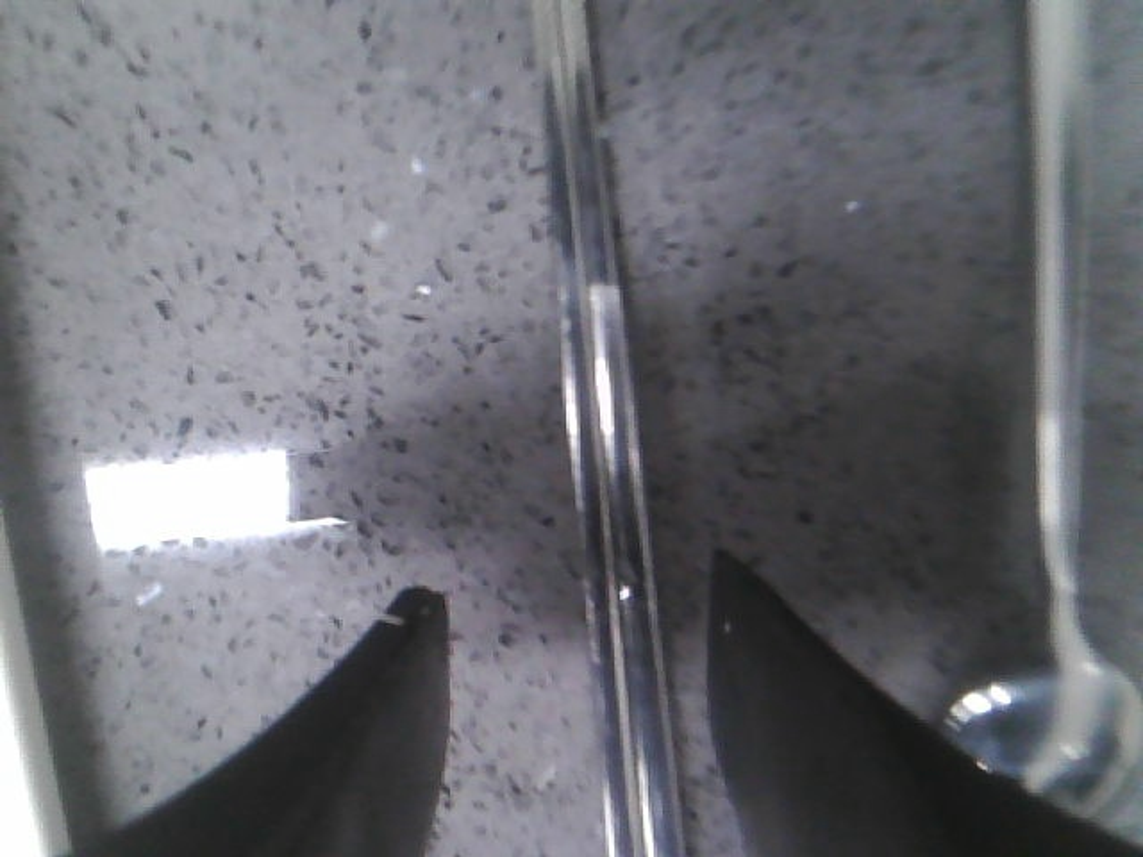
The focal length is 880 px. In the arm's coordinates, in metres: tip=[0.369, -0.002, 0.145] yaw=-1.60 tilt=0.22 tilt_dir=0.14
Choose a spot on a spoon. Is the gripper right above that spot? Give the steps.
Spoon: pixel (1061, 731)
Spot straight below the gripper: (593, 565)
Gap right in the image ~ 0.081 m
Gap up in the image ~ -0.034 m
Image right, in the arm's axes = (cos(yaw), sin(yaw)) = (cos(-1.60), sin(-1.60)) = (-0.029, -1.000)
Image up, in the arm's axes = (-sin(yaw), cos(yaw)) = (1.000, -0.029)
Move = gap right * image right + gap up * image up = 0.081 * (-0.029, -1.000) + (-0.034) * (1.000, -0.029) = (-0.036, -0.080) m
New position = tip + move = (0.369, -0.002) + (-0.036, -0.080) = (0.333, -0.082) m
Distance to move = sqrt((-0.036)**2 + (-0.080)**2) = 0.088 m
Lined up (within 0.02 m)? 0.088 >= 0.02, so no
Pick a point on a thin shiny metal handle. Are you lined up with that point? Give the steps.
Thin shiny metal handle: pixel (640, 793)
Spot straight below the gripper: (593, 565)
Gap right in the image ~ 0.007 m
Gap up in the image ~ -0.043 m
Image right, in the arm's axes = (cos(yaw), sin(yaw)) = (cos(-1.60), sin(-1.60)) = (-0.029, -1.000)
Image up, in the arm's axes = (-sin(yaw), cos(yaw)) = (1.000, -0.029)
Move = gap right * image right + gap up * image up = 0.007 * (-0.029, -1.000) + (-0.043) * (1.000, -0.029) = (-0.043, -0.006) m
New position = tip + move = (0.369, -0.002) + (-0.043, -0.006) = (0.326, -0.008) m
Distance to move = sqrt((-0.043)**2 + (-0.006)**2) = 0.043 m
Lined up (within 0.02 m)? 0.043 >= 0.02, so no
